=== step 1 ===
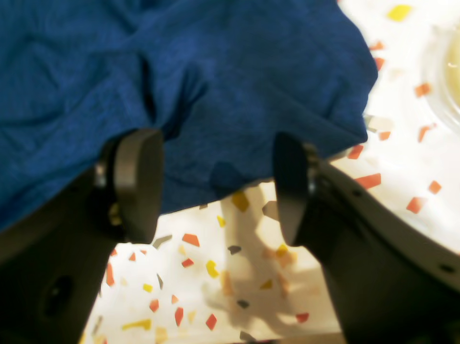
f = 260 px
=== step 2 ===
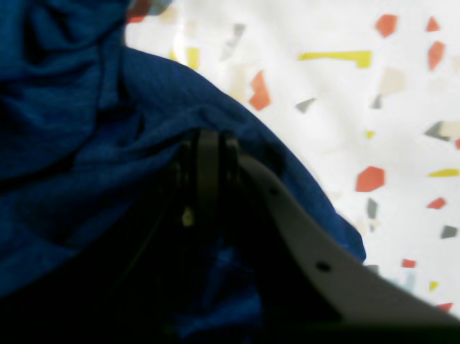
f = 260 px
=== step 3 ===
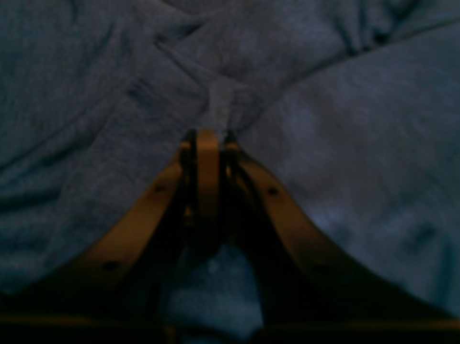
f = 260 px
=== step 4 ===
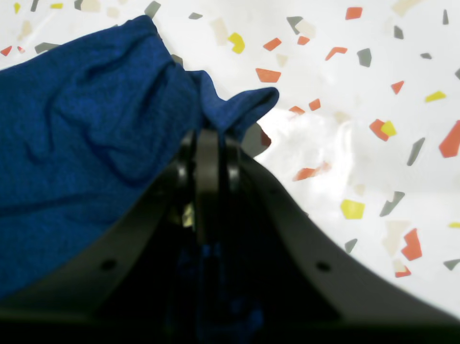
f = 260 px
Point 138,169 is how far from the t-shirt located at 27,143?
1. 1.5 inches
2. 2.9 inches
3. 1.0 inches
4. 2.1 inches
2
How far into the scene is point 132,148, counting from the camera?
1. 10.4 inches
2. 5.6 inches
2
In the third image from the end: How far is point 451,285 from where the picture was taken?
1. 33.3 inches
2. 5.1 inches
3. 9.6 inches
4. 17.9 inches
2
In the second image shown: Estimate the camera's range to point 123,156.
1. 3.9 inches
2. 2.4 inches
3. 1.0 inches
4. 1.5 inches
1
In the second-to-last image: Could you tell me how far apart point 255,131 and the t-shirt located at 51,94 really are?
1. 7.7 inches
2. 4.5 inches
2
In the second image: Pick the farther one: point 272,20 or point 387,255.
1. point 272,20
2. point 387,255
2
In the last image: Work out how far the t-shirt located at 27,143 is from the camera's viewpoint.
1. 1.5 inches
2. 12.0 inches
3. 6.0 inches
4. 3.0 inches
3
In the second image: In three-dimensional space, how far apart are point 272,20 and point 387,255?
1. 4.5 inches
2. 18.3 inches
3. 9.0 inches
1
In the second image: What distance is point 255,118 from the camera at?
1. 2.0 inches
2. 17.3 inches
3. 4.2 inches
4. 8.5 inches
3
